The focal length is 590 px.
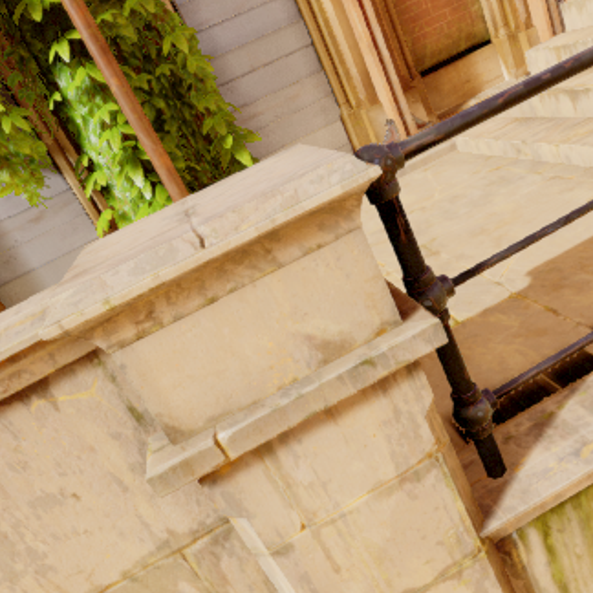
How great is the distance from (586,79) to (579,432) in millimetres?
3765

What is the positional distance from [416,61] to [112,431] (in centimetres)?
682

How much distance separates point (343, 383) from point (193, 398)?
313mm

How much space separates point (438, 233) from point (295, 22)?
145 inches

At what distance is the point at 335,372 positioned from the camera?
1.23m

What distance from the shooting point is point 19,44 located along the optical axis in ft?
18.1

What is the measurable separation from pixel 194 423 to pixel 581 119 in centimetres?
418

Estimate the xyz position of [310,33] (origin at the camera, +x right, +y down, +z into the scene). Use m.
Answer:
(0.19, -2.82, 6.45)

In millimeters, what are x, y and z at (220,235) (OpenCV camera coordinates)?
(-135, -112, 1118)

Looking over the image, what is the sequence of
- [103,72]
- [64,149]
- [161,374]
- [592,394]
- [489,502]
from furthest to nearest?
[64,149], [103,72], [592,394], [489,502], [161,374]

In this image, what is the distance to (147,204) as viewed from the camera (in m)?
5.81

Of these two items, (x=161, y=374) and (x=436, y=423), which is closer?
(x=161, y=374)

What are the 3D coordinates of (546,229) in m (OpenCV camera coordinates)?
(0.66, -0.17, 1.47)

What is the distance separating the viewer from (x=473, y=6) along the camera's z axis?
7108 millimetres

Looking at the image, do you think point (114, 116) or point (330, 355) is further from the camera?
point (114, 116)

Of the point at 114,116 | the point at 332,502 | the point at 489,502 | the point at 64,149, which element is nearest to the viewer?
the point at 332,502

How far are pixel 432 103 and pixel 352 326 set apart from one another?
6.53 metres

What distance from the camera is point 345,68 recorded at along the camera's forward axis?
6.54 m

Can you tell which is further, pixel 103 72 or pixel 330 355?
pixel 103 72

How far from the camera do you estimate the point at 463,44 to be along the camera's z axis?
719cm

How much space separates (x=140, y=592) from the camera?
1.46 meters

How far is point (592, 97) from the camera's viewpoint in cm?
416

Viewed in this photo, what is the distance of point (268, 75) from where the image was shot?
6.50 m
